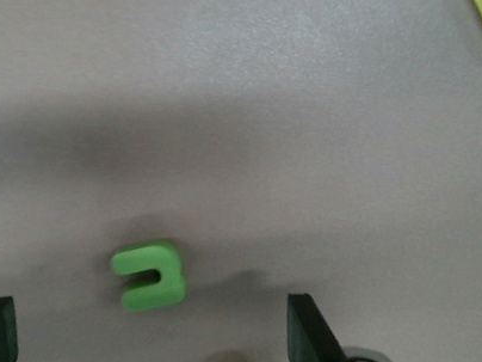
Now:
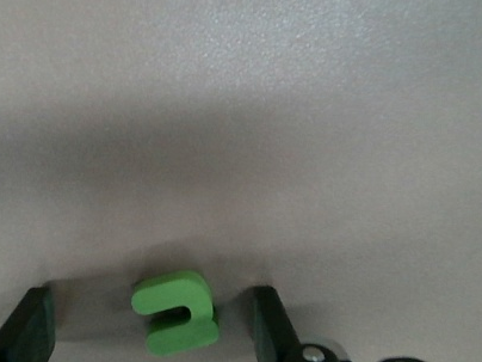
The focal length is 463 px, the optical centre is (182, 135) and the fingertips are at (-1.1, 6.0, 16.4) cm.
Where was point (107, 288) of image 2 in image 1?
[90, 252]
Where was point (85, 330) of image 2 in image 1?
[68, 289]
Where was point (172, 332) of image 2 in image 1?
[144, 291]
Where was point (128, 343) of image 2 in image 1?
[106, 298]
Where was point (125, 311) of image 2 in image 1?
[105, 271]
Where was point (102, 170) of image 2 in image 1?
[90, 151]
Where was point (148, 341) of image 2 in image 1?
[124, 297]
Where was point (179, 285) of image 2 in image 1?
[152, 251]
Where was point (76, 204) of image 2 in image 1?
[65, 182]
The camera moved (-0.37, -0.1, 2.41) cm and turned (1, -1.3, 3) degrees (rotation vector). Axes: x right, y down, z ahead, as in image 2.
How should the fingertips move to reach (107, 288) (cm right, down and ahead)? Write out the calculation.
In image 1: (90, 252)
Lens distortion: small
Corrected for the turn = (90, 252) rotated by (-1, 1.3, -3) degrees = (107, 265)
Parallax in y = 265 - 288 = -23 px
Pixels from centre = 265 - 135 = 130 px
Depth = (focal length * move down - pixels from centre * move ahead) / parallax = (463 * (-0.1) - 130 * 2.41) / (-23) = (-46.3 - 313.3) / (-23) = -359.6 / (-23) = 15.6 cm
Right of the camera = (x - centre x) * depth / focal length = (107 - 182) * 15.6 / 463 = -2.5 cm
Down from the camera = (y - centre y) * depth / focal length = (288 - 135) * 15.6 / 463 = 5.2 cm
Offset = (right, down, depth) - fingertips = (-2.5, 5.2, 15.6) - (-1.1, 6.0, 16.4) = (-1.4, -0.8, -0.8) cm
Between the fingers? yes
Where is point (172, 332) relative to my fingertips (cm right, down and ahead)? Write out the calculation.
In image 1: (144, 291)
Lens distortion: small
Corrected for the turn = (144, 291) rotated by (-1, 1.3, -3) degrees = (163, 301)
Parallax in y = 301 - 332 = -31 px
Pixels from centre = 301 - 135 = 166 px
Depth = (focal length * move down - pixels from centre * move ahead) / parallax = (463 * (-0.1) - 166 * 2.41) / (-31) = (-46.3 - 400.06) / (-31) = -446.36 / (-31) = 14.4 cm
Right of the camera = (x - centre x) * depth / focal length = (172 - 182) * 14.4 / 463 = -0.3 cm
Down from the camera = (y - centre y) * depth / focal length = (332 - 135) * 14.4 / 463 = 6.1 cm
Offset = (right, down, depth) - fingertips = (-0.3, 6.1, 14.4) - (-1.1, 6.0, 16.4) = (0.8, 0.1, -2.0) cm
Between the fingers? yes
